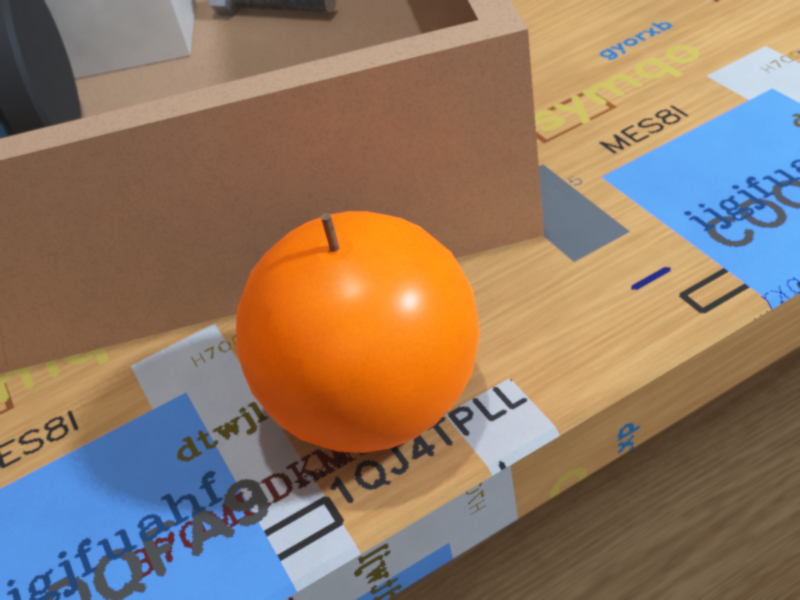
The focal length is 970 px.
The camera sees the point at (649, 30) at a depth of 39.3 cm.
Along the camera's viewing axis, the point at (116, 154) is 26.7 cm out.
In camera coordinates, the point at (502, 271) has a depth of 30.8 cm.
